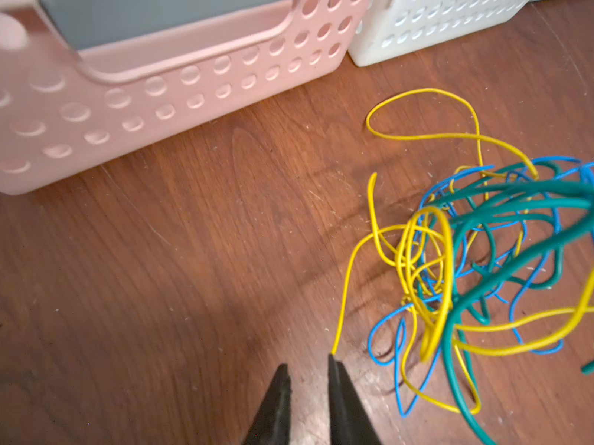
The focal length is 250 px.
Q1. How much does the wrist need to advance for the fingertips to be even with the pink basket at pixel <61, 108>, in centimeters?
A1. 3.2 centimeters

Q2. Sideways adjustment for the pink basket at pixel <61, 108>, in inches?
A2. left by 3.4 inches

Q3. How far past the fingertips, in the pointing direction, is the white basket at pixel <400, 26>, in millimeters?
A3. 133 millimeters

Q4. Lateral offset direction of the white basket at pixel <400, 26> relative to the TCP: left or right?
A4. right

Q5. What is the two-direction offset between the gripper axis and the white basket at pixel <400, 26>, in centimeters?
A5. right by 5.6 centimeters / up by 12.4 centimeters

